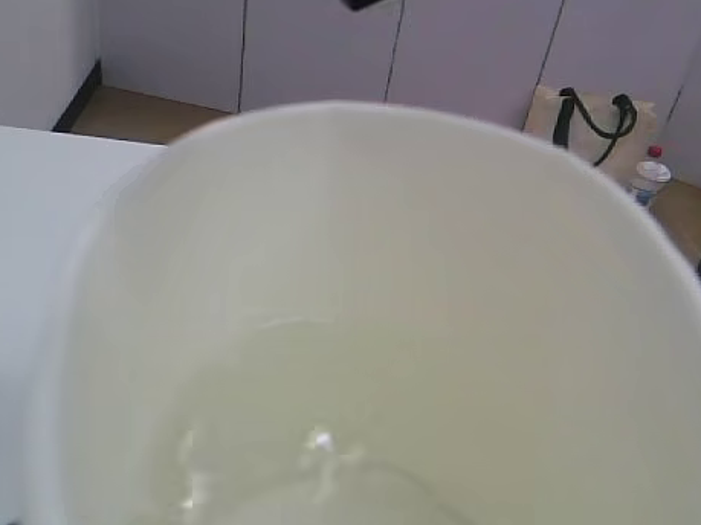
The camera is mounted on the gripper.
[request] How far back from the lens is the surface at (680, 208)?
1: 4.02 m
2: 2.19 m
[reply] 2
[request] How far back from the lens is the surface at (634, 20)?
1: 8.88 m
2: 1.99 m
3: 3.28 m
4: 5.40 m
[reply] 2
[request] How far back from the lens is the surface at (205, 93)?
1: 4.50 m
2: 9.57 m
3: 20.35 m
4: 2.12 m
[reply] 4
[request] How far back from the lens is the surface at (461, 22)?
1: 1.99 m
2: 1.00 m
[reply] 1
